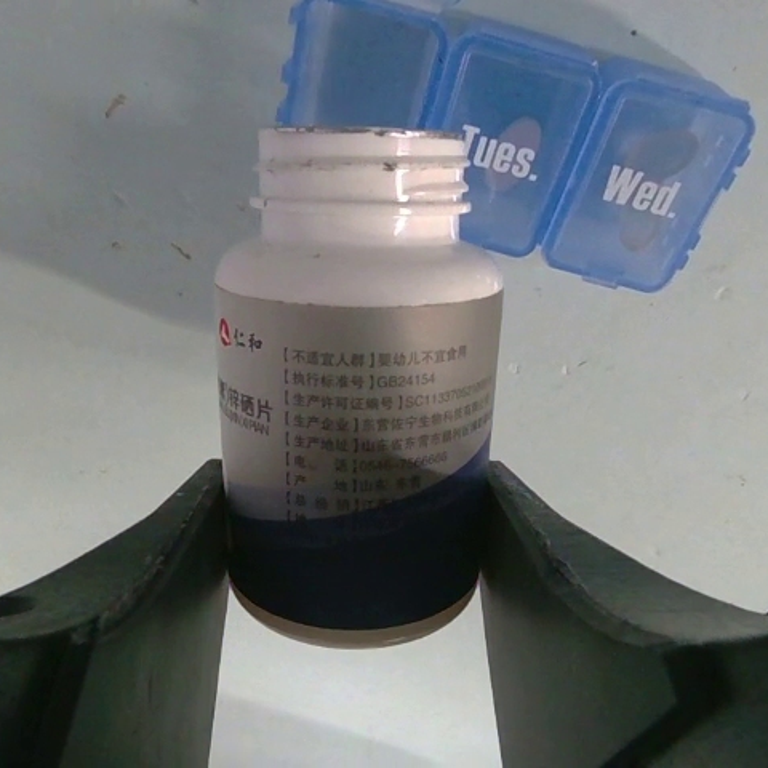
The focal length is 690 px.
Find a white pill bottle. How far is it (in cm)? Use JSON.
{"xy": [359, 296], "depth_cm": 10.0}
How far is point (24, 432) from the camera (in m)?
0.225
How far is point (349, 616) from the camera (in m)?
0.116
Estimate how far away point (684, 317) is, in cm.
17.0
